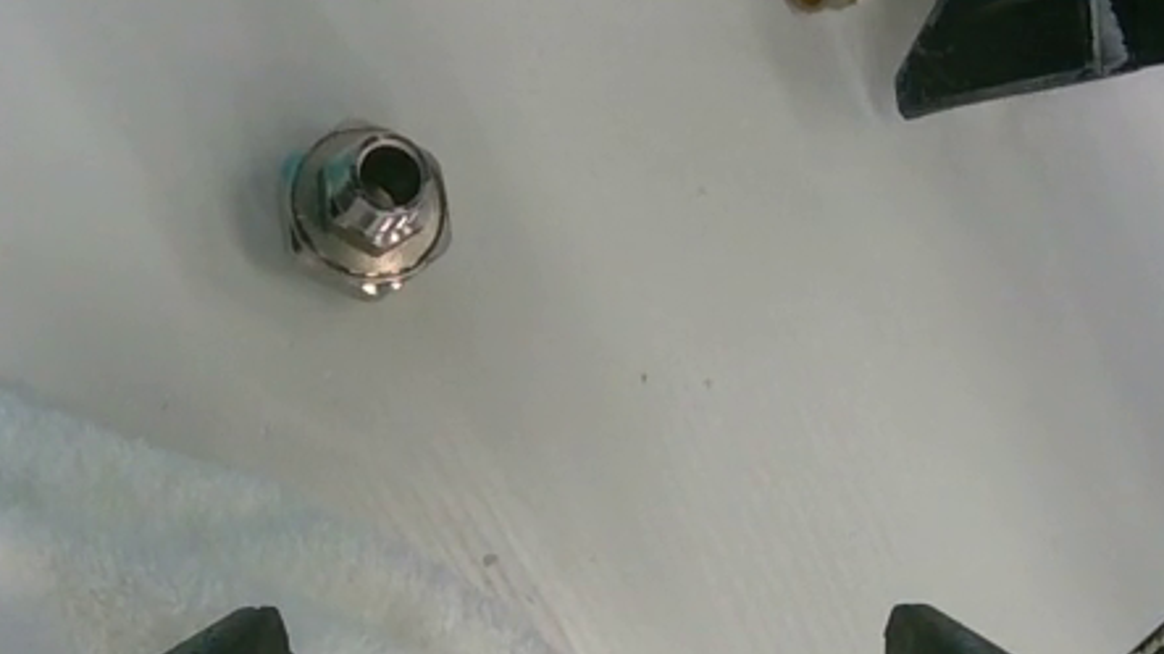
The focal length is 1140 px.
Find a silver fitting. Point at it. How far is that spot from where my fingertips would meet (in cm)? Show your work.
Where the fingertips would meet: pixel (584, 632), depth ≈ 14.9 cm
Silver fitting: pixel (369, 198), depth ≈ 25.2 cm
Ahead = object depth − fingertip depth = 25.2 − 14.9 = 10.3 cm
Right of the fingertips ≈ -4.9 cm
Down from the fingertips ≈ -8.3 cm
Total distance = √(ahead² + right² + down²) = √(10.3² + (-4.9)² + (-8.3)²) = 14.1 cm
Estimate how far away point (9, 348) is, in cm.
26.5
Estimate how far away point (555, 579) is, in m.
0.32
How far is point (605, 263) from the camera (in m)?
0.33
